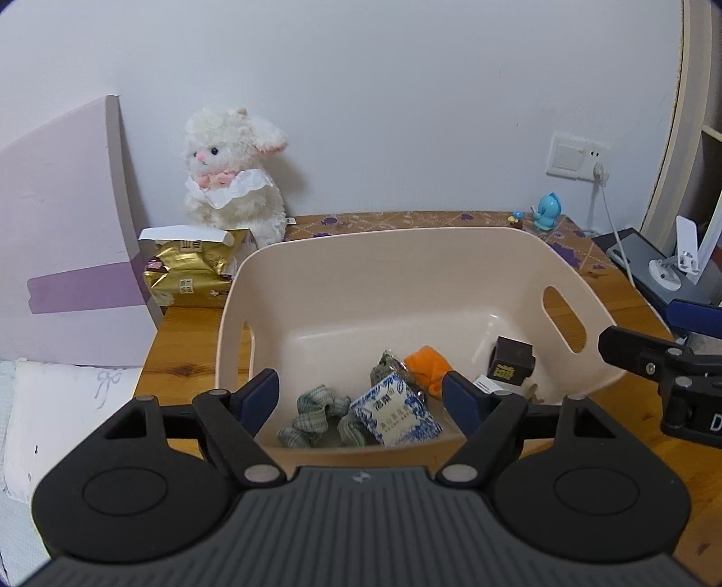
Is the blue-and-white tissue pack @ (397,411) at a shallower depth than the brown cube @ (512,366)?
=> Yes.
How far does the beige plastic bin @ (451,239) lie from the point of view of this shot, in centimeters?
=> 32.9 cm.
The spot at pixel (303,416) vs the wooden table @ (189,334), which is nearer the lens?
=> The spot at pixel (303,416).
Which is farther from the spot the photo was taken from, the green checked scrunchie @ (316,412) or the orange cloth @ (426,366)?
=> The orange cloth.
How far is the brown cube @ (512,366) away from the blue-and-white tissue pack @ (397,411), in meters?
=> 0.132 m.
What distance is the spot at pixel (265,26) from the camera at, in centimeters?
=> 37.3 cm.
